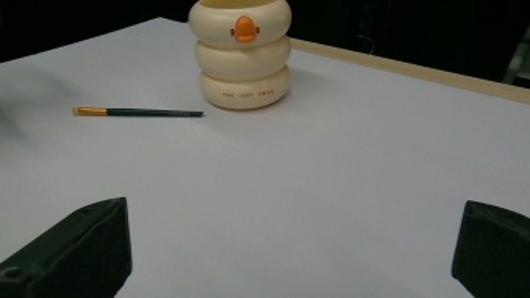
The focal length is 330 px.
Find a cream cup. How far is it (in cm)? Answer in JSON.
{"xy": [228, 26], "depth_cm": 29.7}
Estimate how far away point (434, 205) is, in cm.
23.6
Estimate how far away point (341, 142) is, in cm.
30.2
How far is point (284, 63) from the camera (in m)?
0.347
